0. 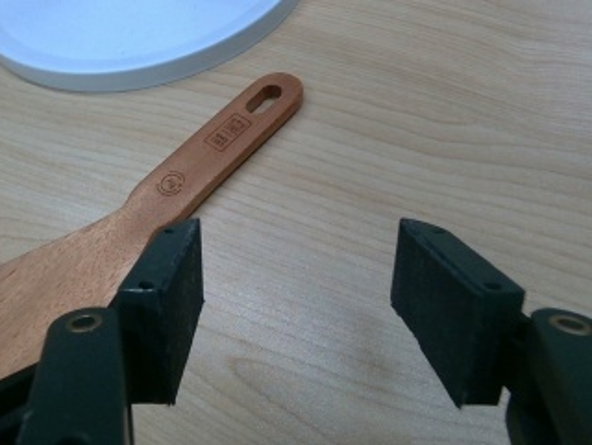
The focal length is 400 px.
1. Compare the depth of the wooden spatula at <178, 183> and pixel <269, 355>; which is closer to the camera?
Pixel <269, 355>
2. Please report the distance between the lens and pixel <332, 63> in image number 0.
Approximately 0.200 m
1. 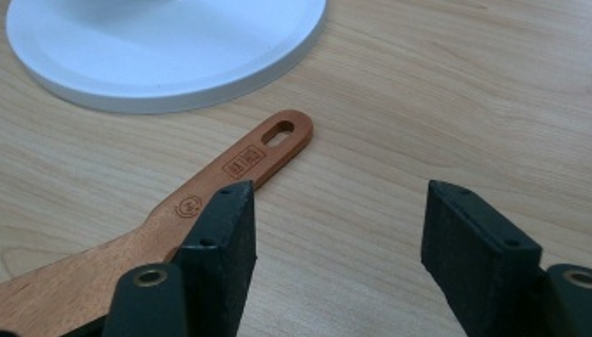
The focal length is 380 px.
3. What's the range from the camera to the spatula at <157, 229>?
Approximately 0.161 m
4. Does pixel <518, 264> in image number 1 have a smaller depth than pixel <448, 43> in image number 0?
Yes
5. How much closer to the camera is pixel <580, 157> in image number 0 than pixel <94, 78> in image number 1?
0.045 m
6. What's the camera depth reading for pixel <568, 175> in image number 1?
Approximately 0.186 m
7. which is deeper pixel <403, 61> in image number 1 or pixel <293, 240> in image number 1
Pixel <403, 61> in image number 1
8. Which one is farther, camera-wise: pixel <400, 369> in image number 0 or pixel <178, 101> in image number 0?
Pixel <178, 101> in image number 0
